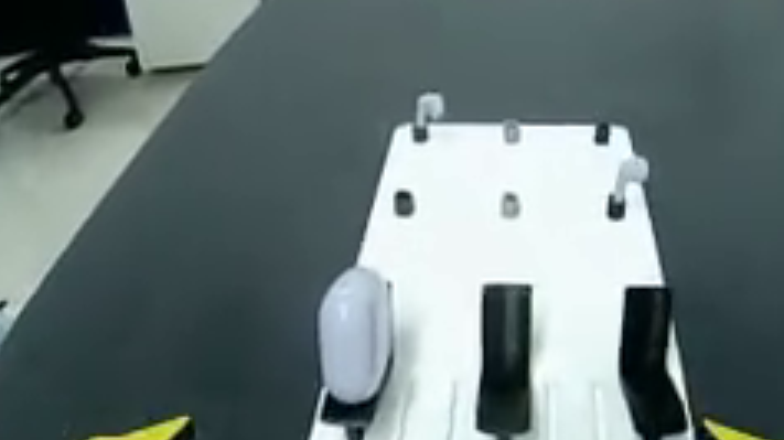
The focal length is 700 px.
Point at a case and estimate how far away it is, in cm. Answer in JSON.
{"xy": [348, 329], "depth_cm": 25.8}
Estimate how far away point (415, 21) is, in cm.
66.5
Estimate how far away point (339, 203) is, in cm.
42.6
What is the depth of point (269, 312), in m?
0.348
